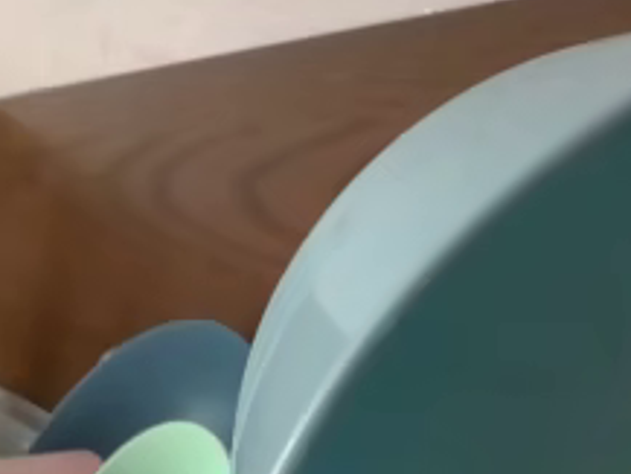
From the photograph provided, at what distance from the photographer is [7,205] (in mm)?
867

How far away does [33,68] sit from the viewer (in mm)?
947

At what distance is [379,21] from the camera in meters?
0.542

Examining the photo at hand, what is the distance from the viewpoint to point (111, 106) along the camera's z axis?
798 mm

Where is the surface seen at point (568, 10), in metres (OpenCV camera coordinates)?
(0.110, -0.100, 0.429)

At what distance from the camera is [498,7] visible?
1.540 feet

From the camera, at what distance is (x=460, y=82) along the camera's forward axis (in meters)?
0.456

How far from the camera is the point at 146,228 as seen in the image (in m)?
0.618

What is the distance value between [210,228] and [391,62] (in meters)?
0.141

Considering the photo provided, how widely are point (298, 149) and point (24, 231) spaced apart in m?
0.357

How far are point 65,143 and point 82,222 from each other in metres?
0.159

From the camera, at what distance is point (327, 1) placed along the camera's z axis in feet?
1.801

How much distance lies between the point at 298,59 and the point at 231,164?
0.078 meters

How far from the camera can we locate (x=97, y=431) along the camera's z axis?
1.441 feet

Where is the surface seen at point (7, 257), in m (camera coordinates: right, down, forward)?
(-0.264, 0.017, 0.785)

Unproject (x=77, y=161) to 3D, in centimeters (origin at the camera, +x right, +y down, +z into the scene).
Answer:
(-20.5, -6.5, 79.4)
